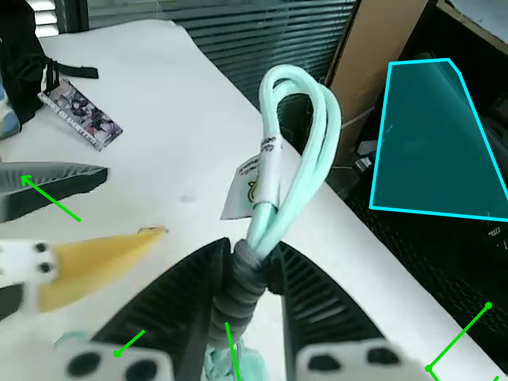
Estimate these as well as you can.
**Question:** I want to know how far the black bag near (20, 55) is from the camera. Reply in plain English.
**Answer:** About 0.437 m from the camera.

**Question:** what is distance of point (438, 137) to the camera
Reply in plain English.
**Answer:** I'd estimate 0.524 m.

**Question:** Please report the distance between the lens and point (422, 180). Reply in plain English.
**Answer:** Around 0.608 m.

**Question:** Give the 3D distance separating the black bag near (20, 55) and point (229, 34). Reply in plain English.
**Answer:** I'd say 0.521 m.

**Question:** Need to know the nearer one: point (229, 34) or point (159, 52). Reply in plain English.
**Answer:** Point (159, 52).

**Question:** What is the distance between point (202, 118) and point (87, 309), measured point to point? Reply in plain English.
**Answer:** 0.341 m

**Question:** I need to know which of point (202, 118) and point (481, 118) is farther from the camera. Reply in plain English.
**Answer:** Point (202, 118) sits farther back.

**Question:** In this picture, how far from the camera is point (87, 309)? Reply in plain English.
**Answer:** About 0.377 m.

